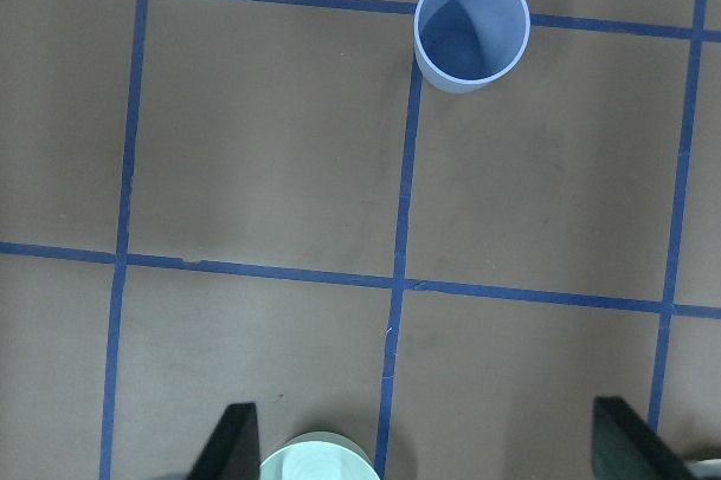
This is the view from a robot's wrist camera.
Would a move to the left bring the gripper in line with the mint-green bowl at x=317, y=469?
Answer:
yes
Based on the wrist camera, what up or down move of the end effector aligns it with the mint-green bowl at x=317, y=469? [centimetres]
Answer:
20 down
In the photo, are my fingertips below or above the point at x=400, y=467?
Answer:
above
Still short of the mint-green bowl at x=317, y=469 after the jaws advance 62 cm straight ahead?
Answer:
no
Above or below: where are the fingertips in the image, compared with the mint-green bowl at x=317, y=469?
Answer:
above
